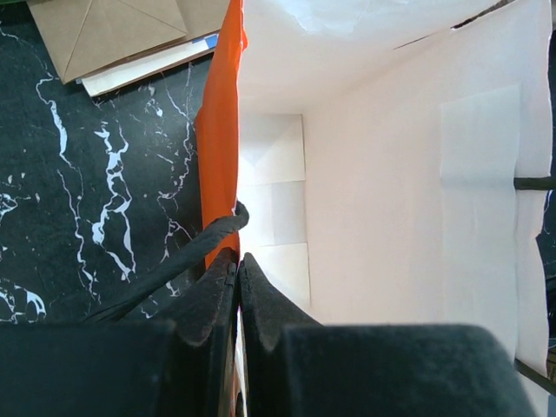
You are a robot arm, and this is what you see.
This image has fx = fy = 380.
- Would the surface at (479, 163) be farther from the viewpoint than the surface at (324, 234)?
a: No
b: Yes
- a
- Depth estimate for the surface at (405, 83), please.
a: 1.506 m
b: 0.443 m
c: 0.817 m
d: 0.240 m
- d
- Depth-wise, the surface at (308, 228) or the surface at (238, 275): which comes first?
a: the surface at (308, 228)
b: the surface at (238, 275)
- b
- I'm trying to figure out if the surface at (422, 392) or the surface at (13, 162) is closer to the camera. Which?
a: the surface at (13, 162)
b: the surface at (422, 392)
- b
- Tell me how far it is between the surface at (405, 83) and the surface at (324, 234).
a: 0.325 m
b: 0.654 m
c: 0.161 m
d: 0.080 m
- c
